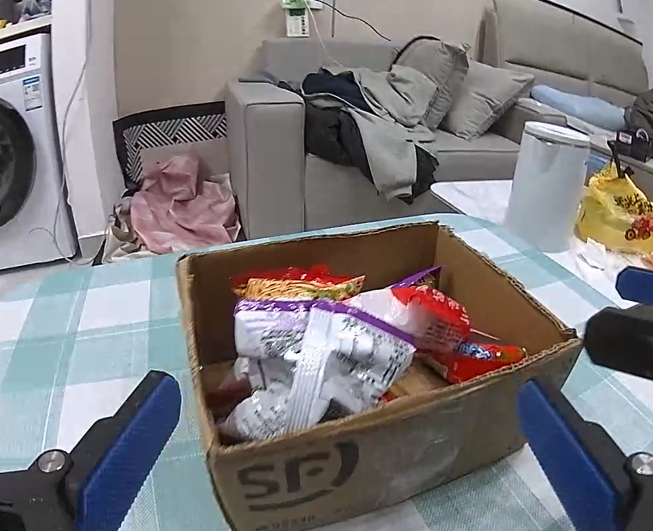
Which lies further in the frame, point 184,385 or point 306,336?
point 184,385

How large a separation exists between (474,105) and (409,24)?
92.1 centimetres

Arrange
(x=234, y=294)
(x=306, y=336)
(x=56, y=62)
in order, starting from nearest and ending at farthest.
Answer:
(x=306, y=336), (x=234, y=294), (x=56, y=62)

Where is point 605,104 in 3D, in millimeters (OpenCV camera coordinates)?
(2199, -1276, 2466)

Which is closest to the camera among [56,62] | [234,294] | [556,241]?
[234,294]

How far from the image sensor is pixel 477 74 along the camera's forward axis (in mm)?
2242

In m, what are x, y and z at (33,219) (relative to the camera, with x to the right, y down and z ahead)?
(-1.466, -0.222, 1.626)

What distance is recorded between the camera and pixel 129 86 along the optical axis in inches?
90.32

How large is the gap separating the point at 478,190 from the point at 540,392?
4.463ft

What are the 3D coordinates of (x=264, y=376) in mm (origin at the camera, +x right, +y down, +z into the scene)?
(-40, 70, 250)

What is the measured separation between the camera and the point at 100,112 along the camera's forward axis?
1.828 meters

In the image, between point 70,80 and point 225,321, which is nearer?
point 225,321

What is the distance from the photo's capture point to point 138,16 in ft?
6.764

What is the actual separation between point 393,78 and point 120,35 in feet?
5.851

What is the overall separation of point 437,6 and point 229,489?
3.233m

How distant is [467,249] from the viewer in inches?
14.64

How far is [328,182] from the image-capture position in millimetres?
1810

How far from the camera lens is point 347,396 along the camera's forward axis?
0.704 ft

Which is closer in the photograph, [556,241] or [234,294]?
[234,294]

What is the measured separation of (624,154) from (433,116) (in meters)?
1.167

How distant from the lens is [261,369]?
0.813ft

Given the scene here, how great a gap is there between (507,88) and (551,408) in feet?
8.563

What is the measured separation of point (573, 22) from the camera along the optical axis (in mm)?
2574
